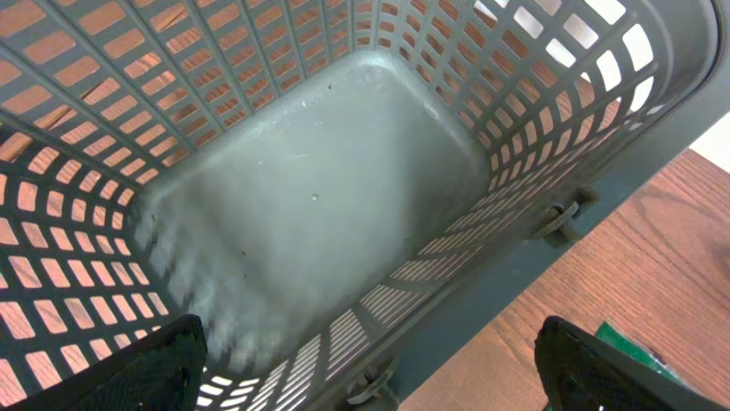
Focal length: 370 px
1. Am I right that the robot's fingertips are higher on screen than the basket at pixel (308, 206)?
No.
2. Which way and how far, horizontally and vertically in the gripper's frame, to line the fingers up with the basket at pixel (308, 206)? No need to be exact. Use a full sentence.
The in-plane displacement from the gripper axis to the basket at pixel (308, 206) amounts to 6 cm left and 10 cm down.
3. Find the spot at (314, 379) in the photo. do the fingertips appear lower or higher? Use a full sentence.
In the photo, the fingertips appear higher than the spot at (314, 379).
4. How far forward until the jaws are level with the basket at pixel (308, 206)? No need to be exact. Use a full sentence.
Along the tool axis, the basket at pixel (308, 206) sits beyond the tool tip by 29 cm.
